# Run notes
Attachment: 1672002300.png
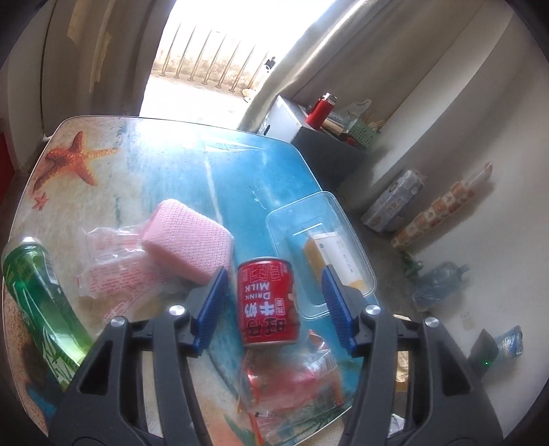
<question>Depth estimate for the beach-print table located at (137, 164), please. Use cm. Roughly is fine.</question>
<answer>About 27 centimetres</answer>
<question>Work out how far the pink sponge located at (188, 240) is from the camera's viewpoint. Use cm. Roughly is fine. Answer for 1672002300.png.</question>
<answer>About 21 centimetres</answer>
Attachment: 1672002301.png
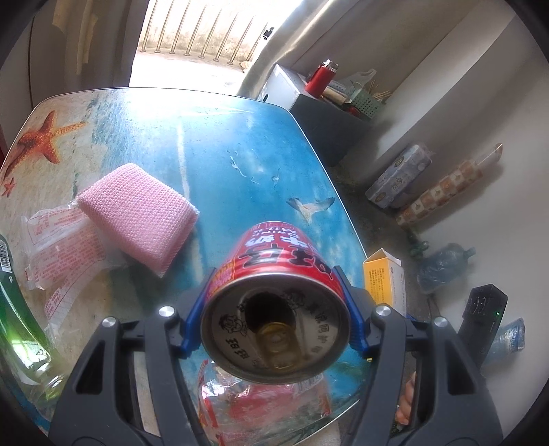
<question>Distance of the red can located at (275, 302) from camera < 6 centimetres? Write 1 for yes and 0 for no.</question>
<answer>0</answer>
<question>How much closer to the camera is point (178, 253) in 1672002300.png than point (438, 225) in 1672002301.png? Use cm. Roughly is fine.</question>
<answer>111 centimetres</answer>
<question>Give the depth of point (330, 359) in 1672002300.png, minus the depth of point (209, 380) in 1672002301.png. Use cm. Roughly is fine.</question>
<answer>6 centimetres</answer>
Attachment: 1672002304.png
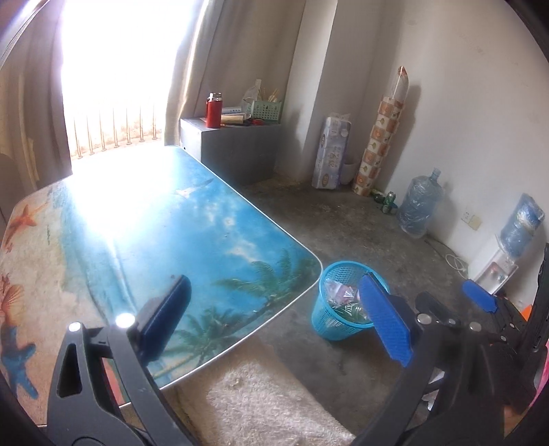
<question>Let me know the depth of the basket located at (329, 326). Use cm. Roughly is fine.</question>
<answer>About 58 centimetres</answer>
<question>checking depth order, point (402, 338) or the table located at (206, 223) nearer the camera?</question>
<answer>Point (402, 338)</answer>
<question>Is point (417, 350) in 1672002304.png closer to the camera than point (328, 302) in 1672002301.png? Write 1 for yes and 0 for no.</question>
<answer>1</answer>
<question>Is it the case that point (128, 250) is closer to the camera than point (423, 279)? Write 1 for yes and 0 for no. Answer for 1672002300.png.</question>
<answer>1</answer>
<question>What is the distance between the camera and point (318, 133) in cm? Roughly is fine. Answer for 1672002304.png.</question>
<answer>About 134 centimetres</answer>
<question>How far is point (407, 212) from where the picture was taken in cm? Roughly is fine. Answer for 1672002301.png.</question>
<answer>About 137 centimetres</answer>
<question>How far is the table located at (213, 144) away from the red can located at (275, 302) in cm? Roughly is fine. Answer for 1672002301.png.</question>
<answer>About 27 centimetres</answer>
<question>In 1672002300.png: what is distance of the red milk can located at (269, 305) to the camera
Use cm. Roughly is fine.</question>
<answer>About 19 centimetres</answer>
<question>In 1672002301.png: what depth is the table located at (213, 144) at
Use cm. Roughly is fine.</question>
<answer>About 29 centimetres</answer>
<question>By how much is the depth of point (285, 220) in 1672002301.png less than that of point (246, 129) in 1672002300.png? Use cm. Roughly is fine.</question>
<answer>98 centimetres</answer>
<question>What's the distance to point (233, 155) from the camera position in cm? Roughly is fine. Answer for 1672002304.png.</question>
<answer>About 114 centimetres</answer>
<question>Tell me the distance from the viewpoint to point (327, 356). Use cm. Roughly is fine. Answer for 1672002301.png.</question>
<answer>About 8 centimetres</answer>
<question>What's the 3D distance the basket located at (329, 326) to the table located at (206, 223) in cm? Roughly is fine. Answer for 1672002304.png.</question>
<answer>About 49 centimetres</answer>
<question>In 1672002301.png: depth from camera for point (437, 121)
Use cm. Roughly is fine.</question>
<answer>About 91 centimetres</answer>
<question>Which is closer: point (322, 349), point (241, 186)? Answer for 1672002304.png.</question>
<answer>Point (322, 349)</answer>
